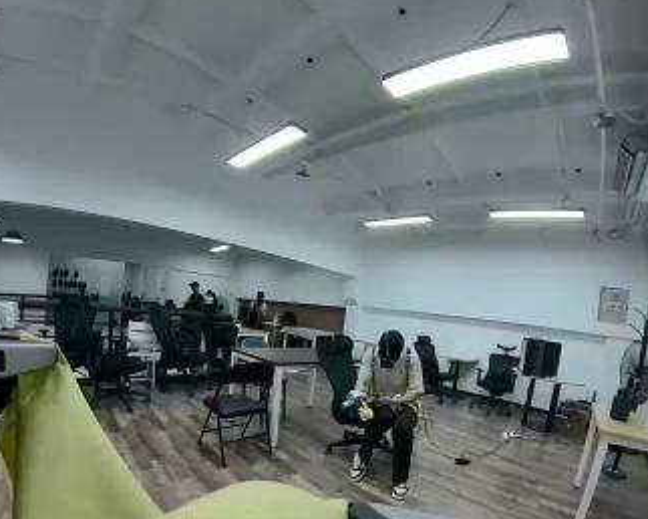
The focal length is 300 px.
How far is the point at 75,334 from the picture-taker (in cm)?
289.9

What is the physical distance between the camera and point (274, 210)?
212.28 inches

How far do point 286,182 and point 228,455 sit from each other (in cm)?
443.1

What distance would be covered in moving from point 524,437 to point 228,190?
17.623ft

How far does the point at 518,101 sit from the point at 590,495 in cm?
326.0

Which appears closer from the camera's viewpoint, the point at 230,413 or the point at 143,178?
the point at 230,413

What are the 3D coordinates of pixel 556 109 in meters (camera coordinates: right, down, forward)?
(2.047, -1.539, 2.385)

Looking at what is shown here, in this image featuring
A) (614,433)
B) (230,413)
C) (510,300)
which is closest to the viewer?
(614,433)

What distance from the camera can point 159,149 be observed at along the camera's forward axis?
3986 millimetres

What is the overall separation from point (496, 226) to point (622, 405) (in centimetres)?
401.6

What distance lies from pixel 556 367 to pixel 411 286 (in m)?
3.12

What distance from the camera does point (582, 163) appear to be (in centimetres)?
302.5

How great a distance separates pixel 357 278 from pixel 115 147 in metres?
4.76

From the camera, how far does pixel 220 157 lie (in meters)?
4.64

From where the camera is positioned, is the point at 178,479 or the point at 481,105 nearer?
the point at 178,479

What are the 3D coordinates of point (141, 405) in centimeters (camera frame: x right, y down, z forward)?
(-202.5, 143.9, 279.3)

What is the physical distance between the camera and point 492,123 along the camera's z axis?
3.08 meters

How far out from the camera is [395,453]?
1736mm

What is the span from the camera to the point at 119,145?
3608 mm

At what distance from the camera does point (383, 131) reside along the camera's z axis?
3635 mm

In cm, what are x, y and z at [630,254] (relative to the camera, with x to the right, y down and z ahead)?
(457.6, -44.0, 342.3)

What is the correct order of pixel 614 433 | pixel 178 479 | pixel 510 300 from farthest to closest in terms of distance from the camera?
1. pixel 510 300
2. pixel 178 479
3. pixel 614 433
